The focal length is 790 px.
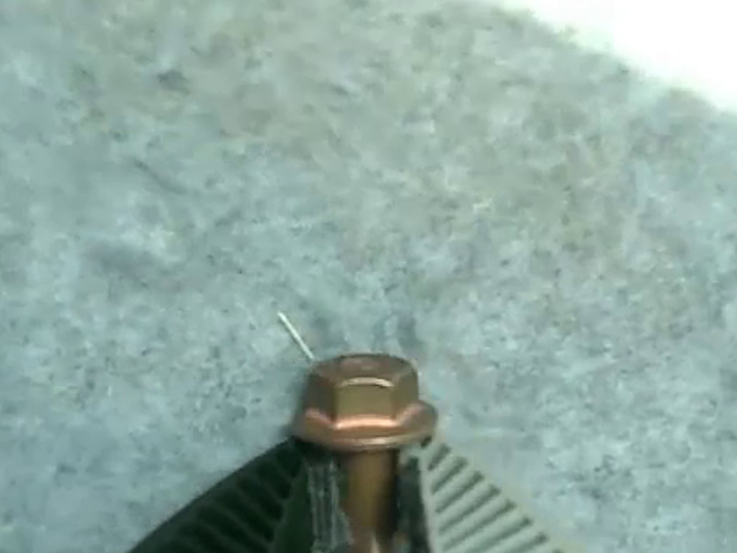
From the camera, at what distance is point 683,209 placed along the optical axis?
0.431 feet

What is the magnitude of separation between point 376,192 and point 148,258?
0.036m

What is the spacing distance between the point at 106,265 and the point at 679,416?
0.096 m

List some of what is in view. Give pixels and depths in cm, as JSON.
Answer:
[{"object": "bolt", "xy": [362, 402], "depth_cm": 10.8}]

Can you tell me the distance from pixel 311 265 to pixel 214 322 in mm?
17

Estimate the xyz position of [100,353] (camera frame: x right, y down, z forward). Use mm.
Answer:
(-40, 12, 117)

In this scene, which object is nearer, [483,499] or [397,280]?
[483,499]

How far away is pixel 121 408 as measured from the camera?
0.387 feet

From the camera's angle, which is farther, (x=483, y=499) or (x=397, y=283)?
(x=397, y=283)

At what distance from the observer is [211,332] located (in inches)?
4.72

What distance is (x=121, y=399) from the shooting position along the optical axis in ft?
0.387

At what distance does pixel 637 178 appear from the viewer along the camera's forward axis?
130 mm

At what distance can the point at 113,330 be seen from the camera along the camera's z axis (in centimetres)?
11.7

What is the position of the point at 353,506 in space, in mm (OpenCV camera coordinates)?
(-2, 33, 112)

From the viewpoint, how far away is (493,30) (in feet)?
0.412

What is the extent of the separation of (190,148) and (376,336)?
40 millimetres

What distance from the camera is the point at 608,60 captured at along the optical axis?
0.128m
